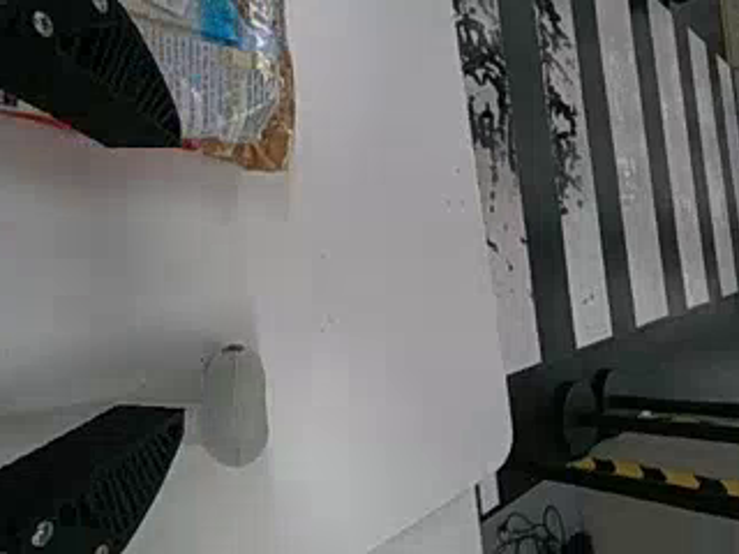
Kindly provide the distance between the spot at pixel <192, 88> and the scanner at <234, 407>. [meters]
~0.18m
Estimate the camera's range to the scanner at <234, 407>. [meters]
~0.28m
Give me the depth of the spot at pixel <534, 273>. [meters]
~2.09m
Give the depth of the spot at pixel <539, 211> relative to the camera. [meters]
~2.17m
Measure the spot at pixel <650, 326> to the spot at pixel <516, 47>, straight line. [meters]
~1.80m
Depth ordering question: the spot at pixel <650, 326> in front of the spot at pixel <192, 88> relative to the camera? (Y/N)
N
For this image, determine the depth of the spot at pixel <516, 47>. [meters]
~2.17m
Find the depth of the spot at pixel <583, 324>. [meters]
~2.36m
